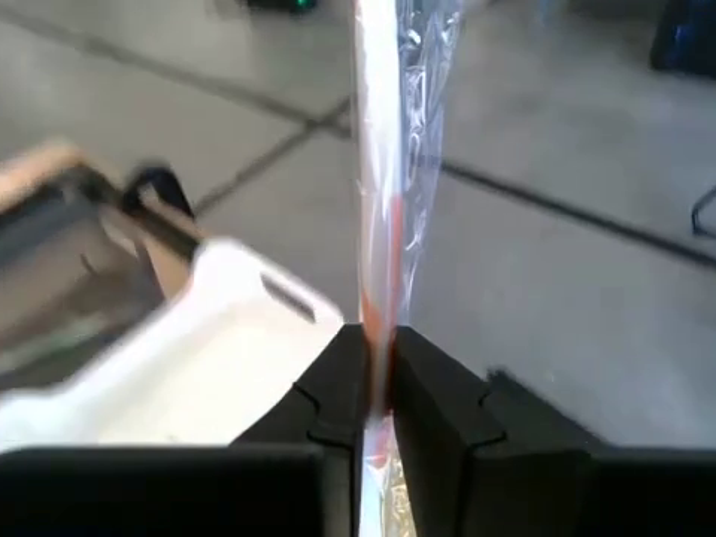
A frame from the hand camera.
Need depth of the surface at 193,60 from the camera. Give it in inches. 112.4 inches or so.
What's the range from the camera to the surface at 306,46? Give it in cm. Roughly 283.3 centimeters from the viewpoint.
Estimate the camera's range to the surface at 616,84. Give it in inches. Depth: 88.9 inches.
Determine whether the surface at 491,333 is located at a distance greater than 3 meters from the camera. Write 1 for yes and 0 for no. 0
